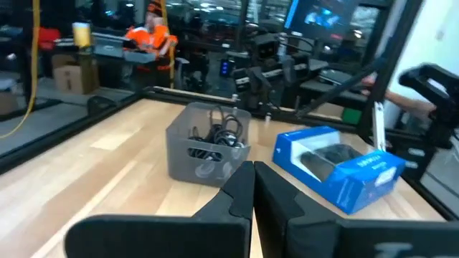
Operator: does the grey translucent bin at column 191, row 169 fall within 120 millimeters of gripper tips
(yes/no)
Robot: no
Operator: For alignment with the blue printed controller box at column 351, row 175, what lateral step should the arm take? A rough figure will do.
Robot: right by 179 millimeters
Operator: In the gripper frame, where vertically is the blue printed controller box compared with the gripper's line of pointing? A rough figure will do.
Robot: down by 136 millimeters
Operator: Would moving the gripper 360 millimeters in its pointing direction leave it still before the blue printed controller box? (yes/no)
Robot: no
